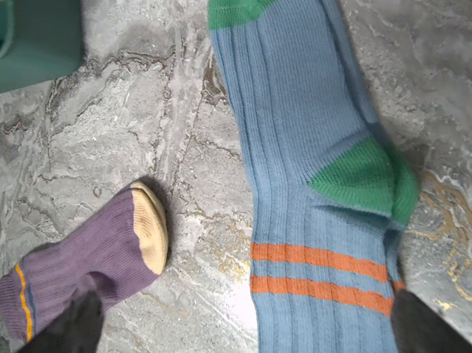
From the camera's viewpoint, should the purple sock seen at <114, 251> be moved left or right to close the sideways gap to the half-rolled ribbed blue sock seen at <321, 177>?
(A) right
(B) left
A
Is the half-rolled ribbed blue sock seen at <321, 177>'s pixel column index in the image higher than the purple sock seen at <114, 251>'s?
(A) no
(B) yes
B
